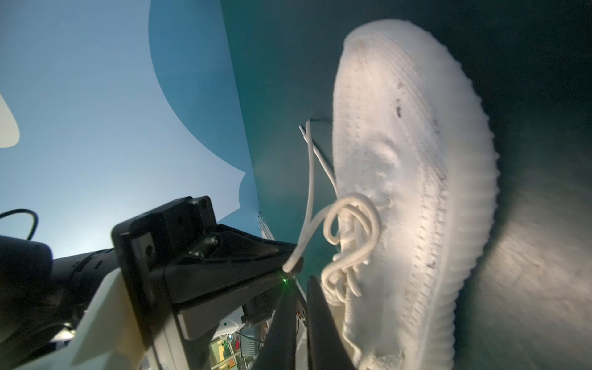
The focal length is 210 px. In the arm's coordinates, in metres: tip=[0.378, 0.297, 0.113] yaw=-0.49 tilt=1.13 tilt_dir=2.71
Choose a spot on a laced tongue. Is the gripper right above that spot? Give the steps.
Laced tongue: pixel (354, 206)
Going straight down, the gripper lands at: (400, 237)
Error right in the picture ≈ -0.022 m
Error up in the picture ≈ 0.011 m
Picture right, in the arm's axes = (cos(yaw), sin(yaw)) = (cos(-0.49), sin(-0.49)) = (0.882, -0.471)
Picture up, in the arm's axes = (-sin(yaw), cos(yaw)) = (0.471, 0.882)
Move = error right × picture right + error up × picture up = -0.022 × (0.882, -0.471) + 0.011 × (0.471, 0.882) = (-0.014, 0.020) m
New position = tip + move = (0.378, 0.297) + (-0.014, 0.020) = (0.364, 0.317) m
Distance to move = √((-0.014)² + 0.020²) = 0.024 m
Lined up (within 0.02 m)? 0.024 ≥ 0.02, so no
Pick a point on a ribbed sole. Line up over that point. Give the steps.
Ribbed sole: pixel (455, 102)
Going straight down, the gripper lands at: (400, 237)
Error right in the picture ≈ -0.002 m
Error up in the picture ≈ 0.069 m
Picture right, in the arm's axes = (cos(yaw), sin(yaw)) = (cos(-0.49), sin(-0.49)) = (0.882, -0.471)
Picture up, in the arm's axes = (-sin(yaw), cos(yaw)) = (0.471, 0.882)
Move = error right × picture right + error up × picture up = -0.002 × (0.882, -0.471) + 0.069 × (0.471, 0.882) = (0.031, 0.062) m
New position = tip + move = (0.378, 0.297) + (0.031, 0.062) = (0.409, 0.359) m
Distance to move = √(0.031² + 0.062²) = 0.069 m
Already lined up (within 0.02 m)? 0.069 ≥ 0.02, so no
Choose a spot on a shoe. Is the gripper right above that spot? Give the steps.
Shoe: pixel (416, 156)
Going straight down, the gripper lands at: (400, 237)
Error right in the picture ≈ -0.004 m
Error up in the picture ≈ 0.046 m
Picture right, in the arm's axes = (cos(yaw), sin(yaw)) = (cos(-0.49), sin(-0.49)) = (0.882, -0.471)
Picture up, in the arm's axes = (-sin(yaw), cos(yaw)) = (0.471, 0.882)
Move = error right × picture right + error up × picture up = -0.004 × (0.882, -0.471) + 0.046 × (0.471, 0.882) = (0.018, 0.042) m
New position = tip + move = (0.378, 0.297) + (0.018, 0.042) = (0.396, 0.339) m
Distance to move = √(0.018² + 0.042²) = 0.046 m
Lined up (within 0.02 m)? 0.046 ≥ 0.02, so no
